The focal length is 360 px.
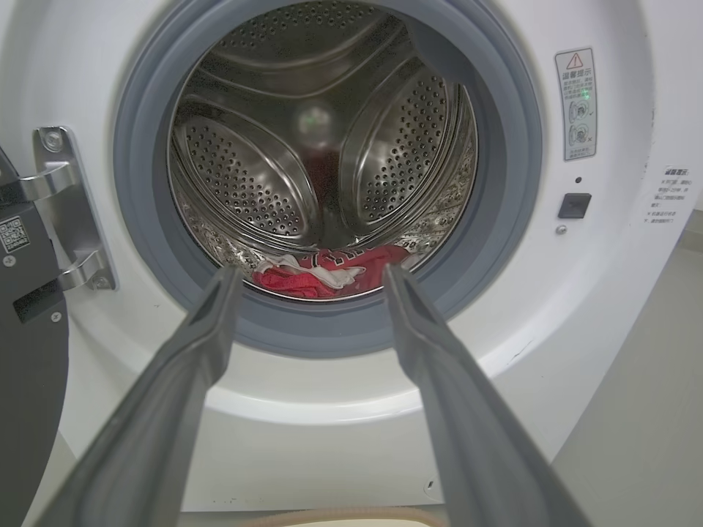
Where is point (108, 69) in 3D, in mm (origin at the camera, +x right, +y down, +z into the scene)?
(-166, -133, 226)

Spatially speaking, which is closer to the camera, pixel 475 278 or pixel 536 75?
pixel 536 75

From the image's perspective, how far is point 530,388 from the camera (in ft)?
1.338

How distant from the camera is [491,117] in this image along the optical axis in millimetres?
286

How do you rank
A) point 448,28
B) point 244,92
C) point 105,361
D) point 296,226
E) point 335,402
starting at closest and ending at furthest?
point 448,28
point 105,361
point 335,402
point 244,92
point 296,226

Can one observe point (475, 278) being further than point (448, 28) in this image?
Yes

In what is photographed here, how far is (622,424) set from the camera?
69.5cm

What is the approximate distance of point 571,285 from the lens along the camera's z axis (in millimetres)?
352

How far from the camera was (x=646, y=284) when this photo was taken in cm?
34.7

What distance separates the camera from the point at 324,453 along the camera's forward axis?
1.439 feet

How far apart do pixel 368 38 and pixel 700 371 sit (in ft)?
3.154

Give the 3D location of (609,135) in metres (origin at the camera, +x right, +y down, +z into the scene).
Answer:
(0.199, -0.099, 0.288)

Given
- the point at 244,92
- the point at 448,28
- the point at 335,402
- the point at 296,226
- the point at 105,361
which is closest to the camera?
the point at 448,28

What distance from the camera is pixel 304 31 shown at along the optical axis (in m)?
0.539

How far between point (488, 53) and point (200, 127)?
1.713 feet

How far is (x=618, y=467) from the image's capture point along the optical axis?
2.048 feet

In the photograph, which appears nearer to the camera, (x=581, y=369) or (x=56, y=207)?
(x=56, y=207)

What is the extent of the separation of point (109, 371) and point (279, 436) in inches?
7.73

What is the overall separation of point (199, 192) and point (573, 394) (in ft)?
2.097

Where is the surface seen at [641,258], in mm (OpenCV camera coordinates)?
(253, -5, 330)

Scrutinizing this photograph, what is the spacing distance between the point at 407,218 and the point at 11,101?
1.997ft

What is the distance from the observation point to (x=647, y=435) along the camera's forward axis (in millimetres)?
675

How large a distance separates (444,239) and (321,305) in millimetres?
163
